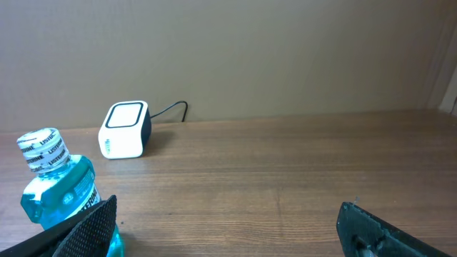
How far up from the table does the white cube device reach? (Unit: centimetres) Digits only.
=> 8.5
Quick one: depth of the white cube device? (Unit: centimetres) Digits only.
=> 47.0
